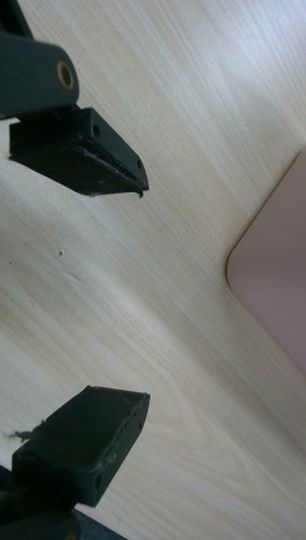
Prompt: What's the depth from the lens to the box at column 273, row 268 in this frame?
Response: Close to 14.1cm.

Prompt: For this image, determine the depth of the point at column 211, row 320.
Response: Depth: 17.1cm.

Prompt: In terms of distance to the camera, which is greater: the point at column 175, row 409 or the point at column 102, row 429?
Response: Farther: the point at column 175, row 409

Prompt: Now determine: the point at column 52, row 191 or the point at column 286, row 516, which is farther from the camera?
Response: The point at column 286, row 516 sits farther back.

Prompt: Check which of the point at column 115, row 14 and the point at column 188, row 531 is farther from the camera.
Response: I think the point at column 188, row 531.

